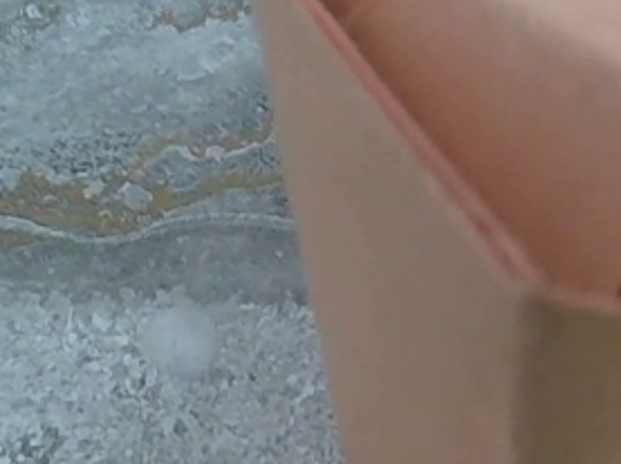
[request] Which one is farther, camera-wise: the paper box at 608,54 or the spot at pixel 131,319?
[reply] spot at pixel 131,319
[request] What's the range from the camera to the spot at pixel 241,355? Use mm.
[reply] 142
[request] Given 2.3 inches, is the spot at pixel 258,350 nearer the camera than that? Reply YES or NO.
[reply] NO
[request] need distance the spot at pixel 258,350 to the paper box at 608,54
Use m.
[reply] 0.102
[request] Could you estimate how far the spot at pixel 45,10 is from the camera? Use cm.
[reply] 17.9
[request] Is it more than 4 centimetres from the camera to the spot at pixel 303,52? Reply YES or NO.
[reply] YES
